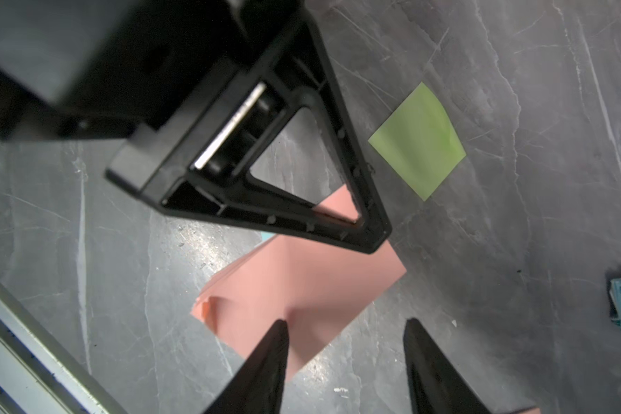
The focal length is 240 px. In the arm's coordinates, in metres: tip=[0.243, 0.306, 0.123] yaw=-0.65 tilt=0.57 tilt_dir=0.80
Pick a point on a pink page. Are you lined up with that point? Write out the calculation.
Pink page: pixel (309, 283)
Spot straight below the gripper: (339, 322)
Error right in the picture ≈ -0.014 m
Error up in the picture ≈ 0.017 m
Picture right, in the arm's axes = (cos(yaw), sin(yaw)) = (cos(-0.65), sin(-0.65)) = (0.796, -0.605)
Picture up, in the arm's axes = (-sin(yaw), cos(yaw)) = (0.605, 0.796)
Move = error right × picture right + error up × picture up = -0.014 × (0.796, -0.605) + 0.017 × (0.605, 0.796) = (-0.001, 0.022) m
New position = tip + move = (0.243, 0.306) + (-0.001, 0.022) = (0.242, 0.328) m
Distance to move = √((-0.001)² + 0.022²) = 0.022 m
Lined up (within 0.02 m)? 0.022 ≥ 0.02, so no
